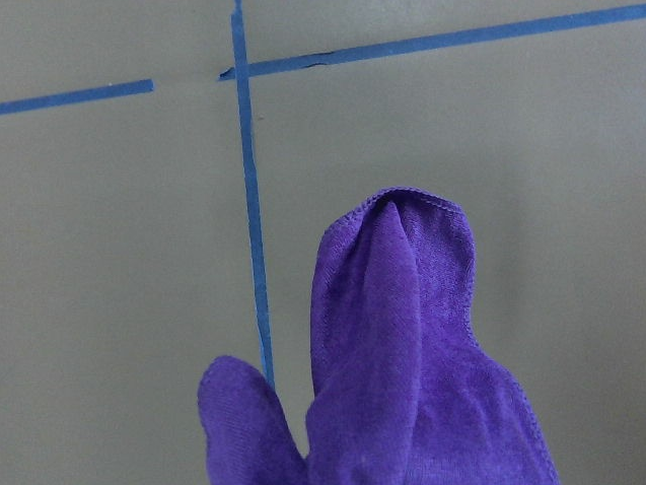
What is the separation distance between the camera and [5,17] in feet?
1.26

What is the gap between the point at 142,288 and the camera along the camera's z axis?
0.37m

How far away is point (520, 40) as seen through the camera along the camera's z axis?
33.2cm

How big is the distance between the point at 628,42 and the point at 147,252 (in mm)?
382

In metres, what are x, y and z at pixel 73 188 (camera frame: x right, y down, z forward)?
(-0.201, -0.044, 0.377)

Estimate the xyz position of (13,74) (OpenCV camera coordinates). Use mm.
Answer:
(-255, -138, 385)

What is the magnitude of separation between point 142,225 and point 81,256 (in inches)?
2.26

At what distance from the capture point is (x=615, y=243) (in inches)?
12.74

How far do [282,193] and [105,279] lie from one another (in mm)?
158

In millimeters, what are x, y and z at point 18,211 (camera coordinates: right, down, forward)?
(-249, -25, 384)

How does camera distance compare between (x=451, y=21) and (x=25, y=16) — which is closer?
(x=451, y=21)

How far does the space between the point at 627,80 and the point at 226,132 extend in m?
0.29

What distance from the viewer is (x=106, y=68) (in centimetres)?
37.3

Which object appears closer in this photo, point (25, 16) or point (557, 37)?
point (557, 37)

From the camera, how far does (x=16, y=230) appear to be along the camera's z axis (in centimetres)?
38.4

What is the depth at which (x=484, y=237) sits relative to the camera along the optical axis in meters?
0.34

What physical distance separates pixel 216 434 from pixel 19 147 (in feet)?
1.12

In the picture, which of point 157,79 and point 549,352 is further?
point 157,79

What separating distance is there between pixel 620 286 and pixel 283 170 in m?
0.25

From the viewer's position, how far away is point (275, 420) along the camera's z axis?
161mm

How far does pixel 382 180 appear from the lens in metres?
0.34
